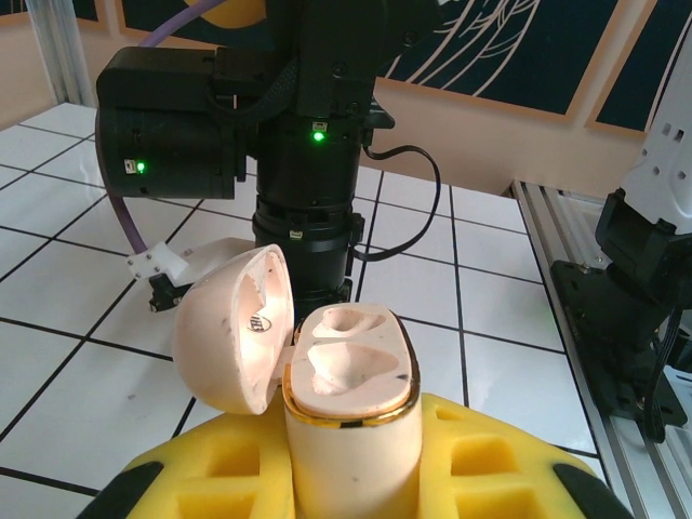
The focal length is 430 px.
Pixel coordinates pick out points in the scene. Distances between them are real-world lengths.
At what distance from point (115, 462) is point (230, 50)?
9.83 inches

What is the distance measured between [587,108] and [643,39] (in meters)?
0.096

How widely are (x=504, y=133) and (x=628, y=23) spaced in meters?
0.190

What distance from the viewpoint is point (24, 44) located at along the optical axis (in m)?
0.610

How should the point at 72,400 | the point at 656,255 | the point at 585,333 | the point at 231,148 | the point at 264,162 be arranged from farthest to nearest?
the point at 585,333
the point at 656,255
the point at 72,400
the point at 264,162
the point at 231,148

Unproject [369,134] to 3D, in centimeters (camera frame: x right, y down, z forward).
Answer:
(1.4, -6.8, 22.9)

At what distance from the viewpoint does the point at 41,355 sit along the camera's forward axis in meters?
0.311

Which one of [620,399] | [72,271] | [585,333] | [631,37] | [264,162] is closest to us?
[264,162]

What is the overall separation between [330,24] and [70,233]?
14.79 inches

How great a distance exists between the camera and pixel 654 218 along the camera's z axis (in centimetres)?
31.8

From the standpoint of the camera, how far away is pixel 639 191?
326mm

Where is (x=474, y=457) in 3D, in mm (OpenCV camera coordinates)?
(21, 32, 70)

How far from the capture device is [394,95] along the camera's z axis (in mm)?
630

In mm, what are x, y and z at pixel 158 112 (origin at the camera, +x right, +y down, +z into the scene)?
(-84, -67, 192)

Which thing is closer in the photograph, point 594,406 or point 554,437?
point 554,437

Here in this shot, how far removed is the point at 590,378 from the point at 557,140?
397 mm

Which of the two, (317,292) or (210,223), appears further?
(210,223)

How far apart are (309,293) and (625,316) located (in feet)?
0.991

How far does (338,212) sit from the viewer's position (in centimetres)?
23.4

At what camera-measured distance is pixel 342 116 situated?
0.195 meters

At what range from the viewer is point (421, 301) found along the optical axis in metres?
0.420

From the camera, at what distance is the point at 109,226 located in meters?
0.437

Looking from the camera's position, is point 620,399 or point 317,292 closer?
point 317,292
